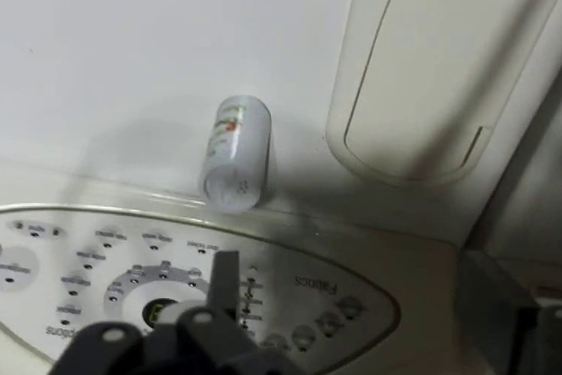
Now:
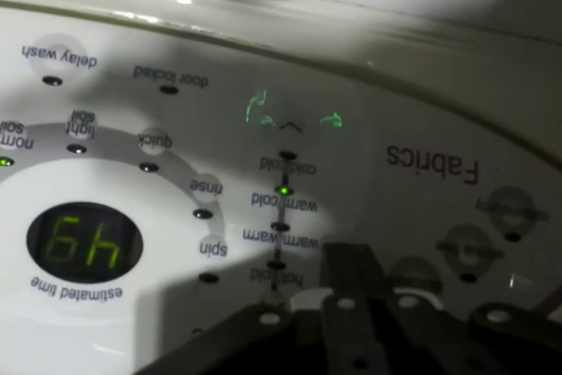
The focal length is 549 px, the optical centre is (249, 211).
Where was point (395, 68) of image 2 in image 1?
[302, 241]
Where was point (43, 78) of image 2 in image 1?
[150, 247]
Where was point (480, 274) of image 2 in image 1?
[333, 334]
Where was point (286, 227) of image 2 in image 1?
[248, 311]
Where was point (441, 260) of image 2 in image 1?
[316, 327]
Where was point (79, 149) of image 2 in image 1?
[164, 276]
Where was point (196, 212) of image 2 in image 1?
hidden
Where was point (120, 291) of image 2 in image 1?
hidden
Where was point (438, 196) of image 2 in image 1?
[317, 299]
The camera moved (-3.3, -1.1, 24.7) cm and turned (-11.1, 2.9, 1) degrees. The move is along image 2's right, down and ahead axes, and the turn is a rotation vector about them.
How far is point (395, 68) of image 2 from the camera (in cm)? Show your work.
Match in image 1: (302, 241)
Lens distortion: small
Without the rotation = (302, 241) rotated by (11.1, -2.9, -1) degrees = (274, 133)
Disparity in x = 274 − 395 = -121 px
Pixels from centre = 274 − 249 = 25 px
Depth = (focal length × move right − pixels from centre × move ahead) ÷ disparity = (549 × (-3.3) − 25 × 24.7) ÷ (-121) = (-1811.7 − 617.5) ÷ (-121) = -2429.2 ÷ (-121) = 20.1 cm
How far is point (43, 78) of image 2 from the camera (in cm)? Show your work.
Match in image 1: (150, 247)
Lens distortion: small
Without the rotation = (150, 247) rotated by (11.1, -2.9, -1) degrees = (120, 142)
Disparity in x = 120 − 43 = 77 px
Pixels from centre = 120 − 249 = -129 px
Depth = (focal length × move right − pixels from centre × move ahead) ÷ disparity = (549 × (-3.3) − (-129) × 24.7) ÷ 77 = (-1811.7 − (-3186.3)) ÷ 77 = 1374.6 ÷ 77 = 17.9 cm
